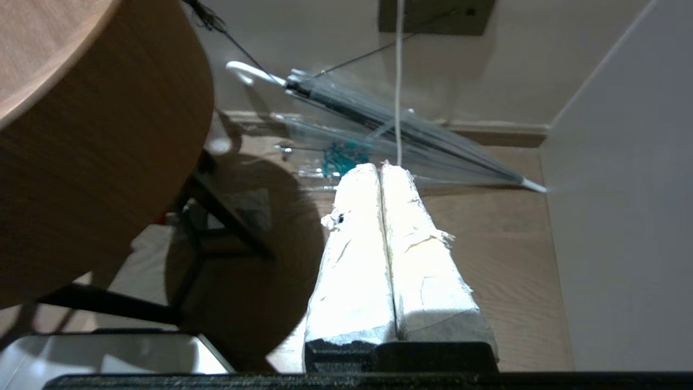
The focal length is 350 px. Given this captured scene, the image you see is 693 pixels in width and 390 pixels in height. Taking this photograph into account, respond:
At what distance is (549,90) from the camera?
67.3cm

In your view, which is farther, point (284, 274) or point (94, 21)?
point (284, 274)

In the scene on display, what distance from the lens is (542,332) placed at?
2.245 ft

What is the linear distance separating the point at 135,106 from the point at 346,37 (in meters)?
0.43

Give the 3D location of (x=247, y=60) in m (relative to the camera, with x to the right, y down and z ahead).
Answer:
(-0.192, -0.265, 0.663)

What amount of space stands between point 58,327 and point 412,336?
92.3 cm

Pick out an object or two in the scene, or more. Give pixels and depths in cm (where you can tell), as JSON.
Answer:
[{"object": "clear umbrella", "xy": [390, 119]}, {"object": "table", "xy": [97, 125], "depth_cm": 23.3}]

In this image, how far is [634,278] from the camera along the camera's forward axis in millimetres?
507

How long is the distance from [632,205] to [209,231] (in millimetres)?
767

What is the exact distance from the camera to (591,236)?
612mm

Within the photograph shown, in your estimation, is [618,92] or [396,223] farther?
[618,92]

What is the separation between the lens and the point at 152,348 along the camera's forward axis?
43.3cm

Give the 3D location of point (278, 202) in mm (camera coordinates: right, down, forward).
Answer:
(-158, 9, 793)

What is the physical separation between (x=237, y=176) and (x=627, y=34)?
30.79 inches

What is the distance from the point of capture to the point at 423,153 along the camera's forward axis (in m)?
0.74

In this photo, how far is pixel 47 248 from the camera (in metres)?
0.25

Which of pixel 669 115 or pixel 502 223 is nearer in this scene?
pixel 669 115

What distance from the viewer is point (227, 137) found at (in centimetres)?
85.5
